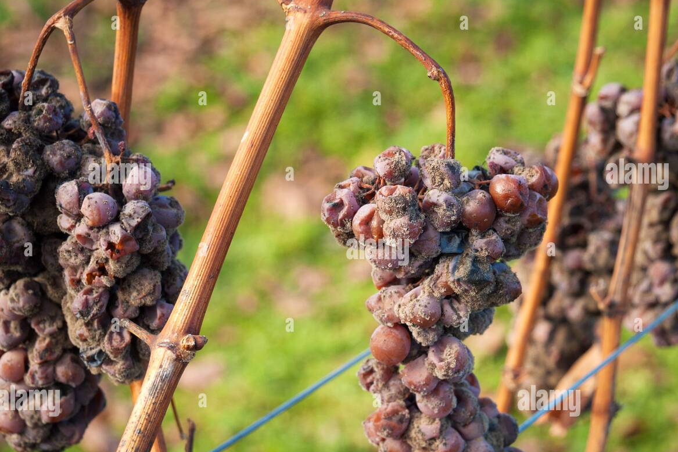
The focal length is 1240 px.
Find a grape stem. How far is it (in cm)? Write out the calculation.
Pixel: (417, 53)
Edges: (352, 11), (455, 143)
Apparent size = √((455 − 352)² + (143 − 11)²) = 167 px
Physical size ≈ 6.0 cm
Depth = focal length × physical size / apparent size = 1240 × 6.0 / 167 = 44.6 cm
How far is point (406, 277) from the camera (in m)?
0.47
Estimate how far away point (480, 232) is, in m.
0.46
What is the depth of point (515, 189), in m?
0.45
